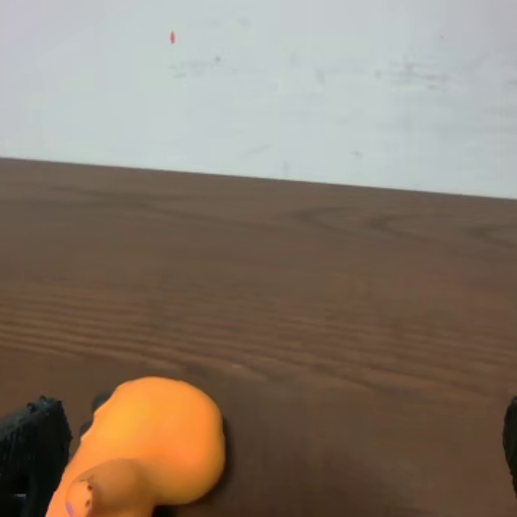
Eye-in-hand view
Question: need to line up on the orange toy, how much each way
Give it in centimetres. Round it. Don't use digits.
Answer: six centimetres to the left, then ten centimetres down

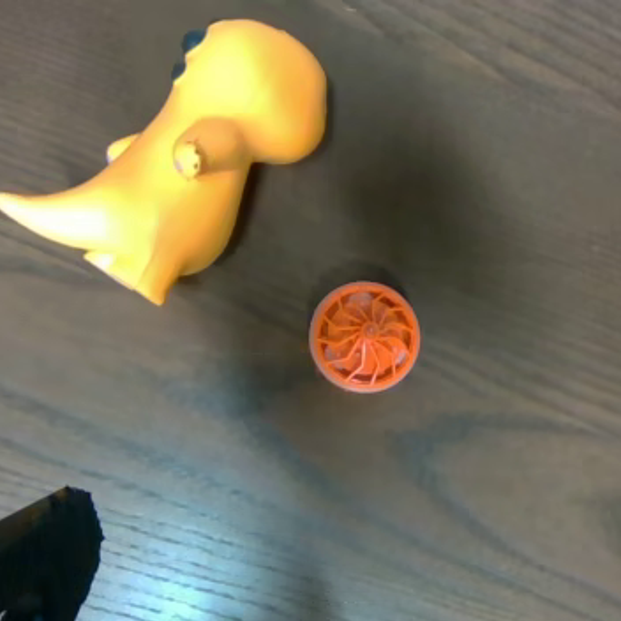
Question: need to line up on the orange toy seen at column 147, row 214, how much each way
Give it in centimetres. Round it. Don't use digits.
Answer: eight centimetres to the left, then one centimetre up

